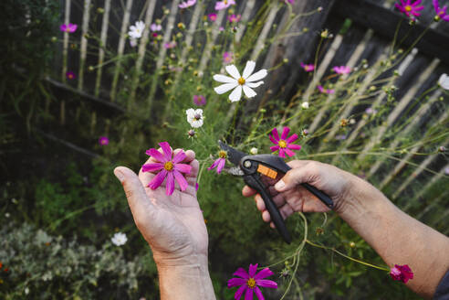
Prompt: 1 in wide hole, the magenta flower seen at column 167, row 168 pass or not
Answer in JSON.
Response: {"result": false}

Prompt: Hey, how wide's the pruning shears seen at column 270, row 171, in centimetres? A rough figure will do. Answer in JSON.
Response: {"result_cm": 6}

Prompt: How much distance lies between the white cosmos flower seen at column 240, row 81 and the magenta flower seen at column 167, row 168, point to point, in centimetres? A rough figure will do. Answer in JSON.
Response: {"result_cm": 16}

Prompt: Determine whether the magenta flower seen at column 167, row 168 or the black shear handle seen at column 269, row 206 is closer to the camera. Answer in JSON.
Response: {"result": "magenta flower"}

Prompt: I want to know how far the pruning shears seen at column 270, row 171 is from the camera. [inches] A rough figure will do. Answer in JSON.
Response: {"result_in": 19}

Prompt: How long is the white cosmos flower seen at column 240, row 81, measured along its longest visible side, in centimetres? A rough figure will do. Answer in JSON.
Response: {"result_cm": 8}

